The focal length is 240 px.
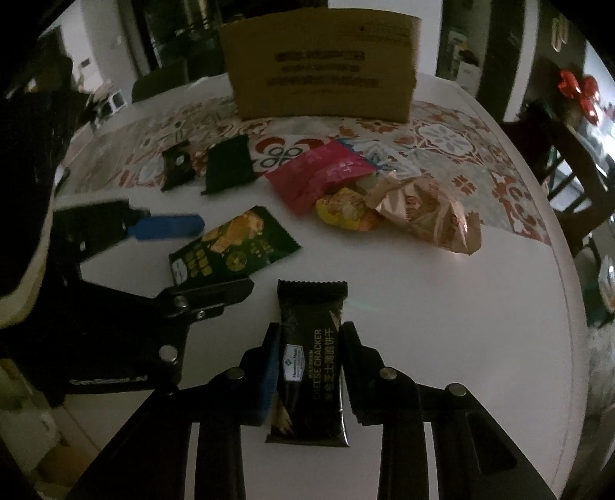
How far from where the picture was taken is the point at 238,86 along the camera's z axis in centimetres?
22.8

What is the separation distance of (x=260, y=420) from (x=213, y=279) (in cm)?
9.6

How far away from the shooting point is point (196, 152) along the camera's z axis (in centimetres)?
24.5

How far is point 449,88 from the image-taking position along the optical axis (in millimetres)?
366

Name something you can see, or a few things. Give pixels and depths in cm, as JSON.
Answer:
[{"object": "black cheese cracker pack", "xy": [309, 346], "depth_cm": 10.7}, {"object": "white table", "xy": [442, 308], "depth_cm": 12.8}]

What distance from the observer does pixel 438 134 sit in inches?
9.20

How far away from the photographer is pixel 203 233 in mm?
172

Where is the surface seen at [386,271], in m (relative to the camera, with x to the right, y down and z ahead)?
(0.047, 0.004, 0.143)

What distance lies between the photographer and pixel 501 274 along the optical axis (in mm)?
134

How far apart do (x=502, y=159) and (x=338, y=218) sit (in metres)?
0.260

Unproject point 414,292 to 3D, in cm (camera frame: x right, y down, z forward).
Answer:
(6.3, 1.7, 13.5)

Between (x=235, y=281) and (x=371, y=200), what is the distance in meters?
0.093

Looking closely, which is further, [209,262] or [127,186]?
[127,186]

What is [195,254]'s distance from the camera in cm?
14.7

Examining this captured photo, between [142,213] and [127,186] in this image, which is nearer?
[142,213]

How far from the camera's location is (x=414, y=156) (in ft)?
0.678

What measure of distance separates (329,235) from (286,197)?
4.6 centimetres
